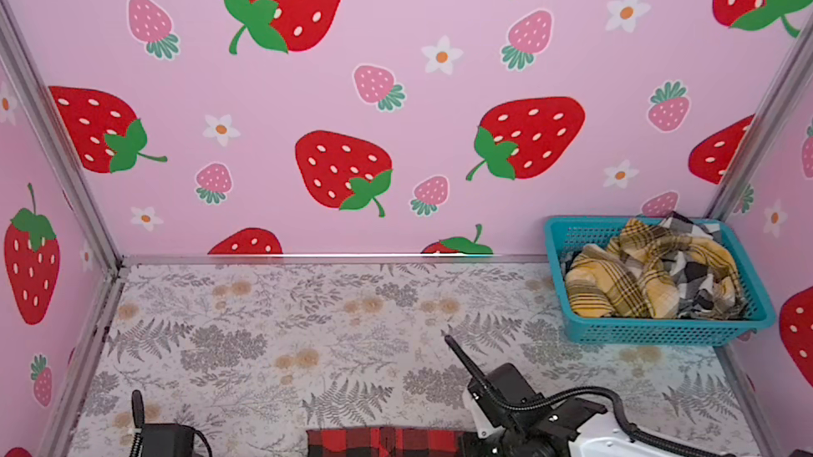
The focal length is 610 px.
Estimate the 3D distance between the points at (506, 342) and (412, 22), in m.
0.56
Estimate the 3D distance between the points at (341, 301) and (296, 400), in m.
0.23
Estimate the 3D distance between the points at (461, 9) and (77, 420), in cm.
89.4
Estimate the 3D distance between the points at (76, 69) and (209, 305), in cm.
44.6
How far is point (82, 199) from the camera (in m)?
1.11
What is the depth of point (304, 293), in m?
1.18
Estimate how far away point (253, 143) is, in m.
1.08
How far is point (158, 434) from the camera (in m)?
0.70
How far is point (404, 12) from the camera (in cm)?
90.5
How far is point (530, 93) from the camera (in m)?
1.01
